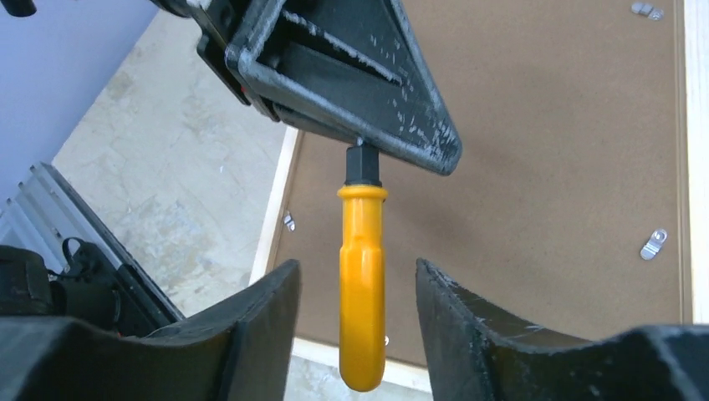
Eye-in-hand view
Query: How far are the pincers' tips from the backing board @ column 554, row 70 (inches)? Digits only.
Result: 10.4
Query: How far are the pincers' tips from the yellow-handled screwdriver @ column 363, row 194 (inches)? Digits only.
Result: 1.4
